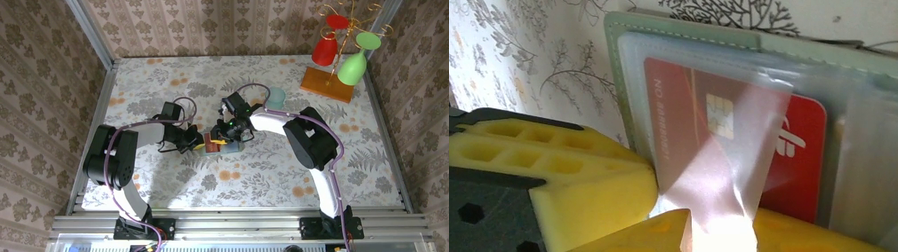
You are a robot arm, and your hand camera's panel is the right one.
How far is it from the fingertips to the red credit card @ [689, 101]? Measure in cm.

3.4 centimetres away.

